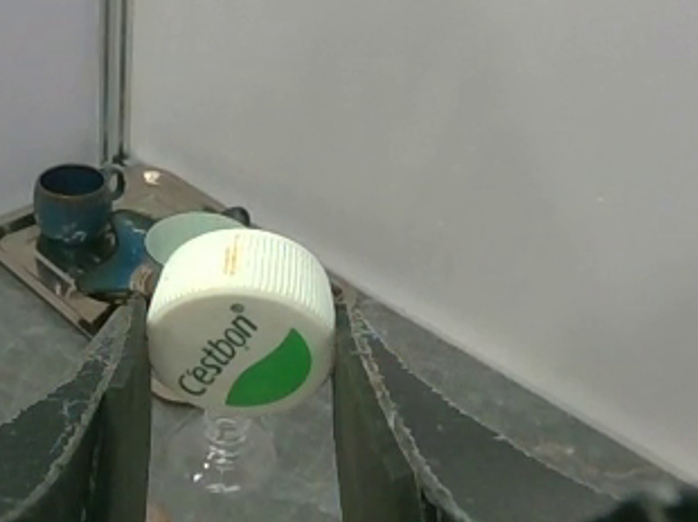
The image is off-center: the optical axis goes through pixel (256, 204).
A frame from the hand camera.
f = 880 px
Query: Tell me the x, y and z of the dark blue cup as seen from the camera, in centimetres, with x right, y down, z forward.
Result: (-19.1, -0.8, 91.7)
